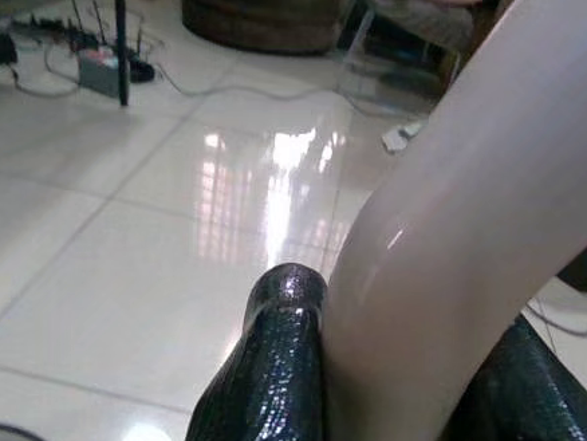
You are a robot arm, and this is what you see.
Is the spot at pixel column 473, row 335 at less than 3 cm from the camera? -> No
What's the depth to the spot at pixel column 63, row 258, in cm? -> 103.8
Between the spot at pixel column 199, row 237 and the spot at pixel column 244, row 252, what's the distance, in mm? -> 103
